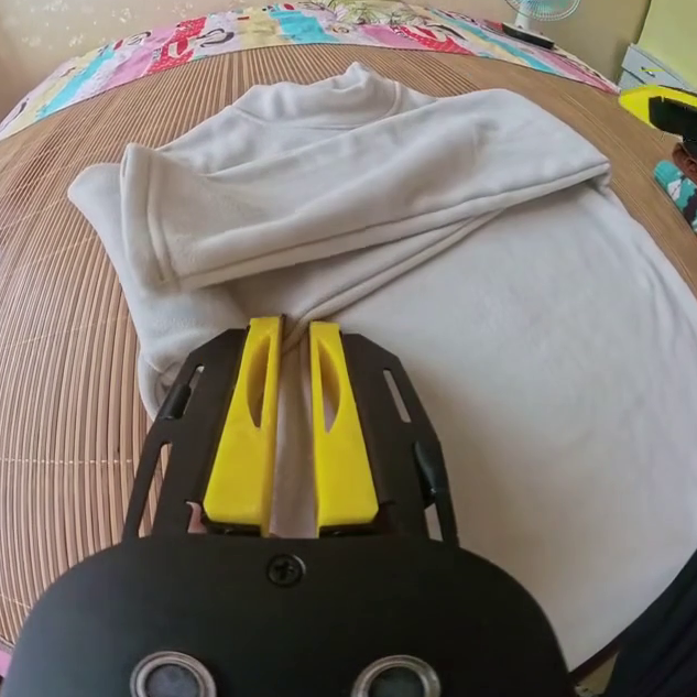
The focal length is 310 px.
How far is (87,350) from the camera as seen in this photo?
168mm

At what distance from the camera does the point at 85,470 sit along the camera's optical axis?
0.448 ft

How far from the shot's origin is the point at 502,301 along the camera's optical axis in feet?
0.61

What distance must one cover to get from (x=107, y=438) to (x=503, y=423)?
0.23m

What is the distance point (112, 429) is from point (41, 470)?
7.1 cm

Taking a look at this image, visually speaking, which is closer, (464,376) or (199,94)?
(464,376)

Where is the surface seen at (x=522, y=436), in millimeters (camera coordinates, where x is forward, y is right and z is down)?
(159, 99, 50)

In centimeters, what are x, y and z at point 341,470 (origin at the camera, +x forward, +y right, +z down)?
(7.4, -0.1, 3.0)

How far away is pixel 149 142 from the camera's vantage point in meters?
0.27

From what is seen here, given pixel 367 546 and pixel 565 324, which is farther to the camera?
pixel 565 324

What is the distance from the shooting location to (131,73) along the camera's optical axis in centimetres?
42.8

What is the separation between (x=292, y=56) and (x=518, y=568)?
0.75 meters

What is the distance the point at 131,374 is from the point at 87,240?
0.16m

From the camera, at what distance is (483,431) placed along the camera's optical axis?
6.23 inches

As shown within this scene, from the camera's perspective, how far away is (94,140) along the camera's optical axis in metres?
0.29

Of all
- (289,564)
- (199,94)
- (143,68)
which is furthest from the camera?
(143,68)

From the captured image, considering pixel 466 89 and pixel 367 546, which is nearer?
pixel 367 546

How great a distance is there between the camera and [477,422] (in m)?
0.16

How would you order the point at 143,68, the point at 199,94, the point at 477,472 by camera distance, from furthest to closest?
the point at 143,68 > the point at 199,94 > the point at 477,472

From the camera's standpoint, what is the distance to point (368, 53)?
45.0 centimetres

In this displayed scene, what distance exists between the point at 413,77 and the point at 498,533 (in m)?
0.60

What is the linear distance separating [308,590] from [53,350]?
0.808 feet

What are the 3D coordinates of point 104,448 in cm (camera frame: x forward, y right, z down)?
(14.4, -14.4, 6.4)
